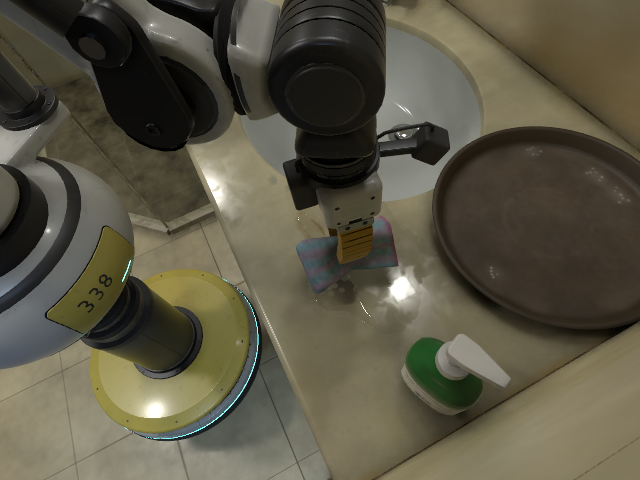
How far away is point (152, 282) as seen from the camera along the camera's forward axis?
3.783ft

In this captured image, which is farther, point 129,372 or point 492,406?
point 129,372

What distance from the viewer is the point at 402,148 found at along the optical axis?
320 millimetres

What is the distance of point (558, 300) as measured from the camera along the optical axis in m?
0.477

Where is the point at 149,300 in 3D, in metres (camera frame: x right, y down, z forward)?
(-0.365, 0.129, 0.831)

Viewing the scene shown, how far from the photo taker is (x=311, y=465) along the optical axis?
3.672ft

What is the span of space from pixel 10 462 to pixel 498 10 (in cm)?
176.0

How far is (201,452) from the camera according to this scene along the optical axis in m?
1.164

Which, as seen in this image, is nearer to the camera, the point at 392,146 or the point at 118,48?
the point at 118,48

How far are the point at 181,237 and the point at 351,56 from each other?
4.780 ft

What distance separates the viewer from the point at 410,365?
0.387 meters

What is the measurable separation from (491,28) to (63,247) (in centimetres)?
80.1

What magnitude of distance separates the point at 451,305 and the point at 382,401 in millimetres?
147

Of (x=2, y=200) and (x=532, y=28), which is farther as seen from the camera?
(x=532, y=28)

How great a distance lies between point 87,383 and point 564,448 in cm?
151.4

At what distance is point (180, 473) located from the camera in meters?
1.143

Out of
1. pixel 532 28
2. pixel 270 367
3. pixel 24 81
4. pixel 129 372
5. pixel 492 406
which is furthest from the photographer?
pixel 270 367

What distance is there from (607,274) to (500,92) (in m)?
0.345

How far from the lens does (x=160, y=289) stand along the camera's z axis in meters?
1.138

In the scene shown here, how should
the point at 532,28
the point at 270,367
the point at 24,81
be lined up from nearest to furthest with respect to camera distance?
the point at 24,81
the point at 532,28
the point at 270,367

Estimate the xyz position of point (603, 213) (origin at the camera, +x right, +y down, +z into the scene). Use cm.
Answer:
(38.5, -3.6, 52.8)

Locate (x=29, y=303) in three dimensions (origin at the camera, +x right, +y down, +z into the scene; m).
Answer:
(-0.368, 0.080, 0.492)

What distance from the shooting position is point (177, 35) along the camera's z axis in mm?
210
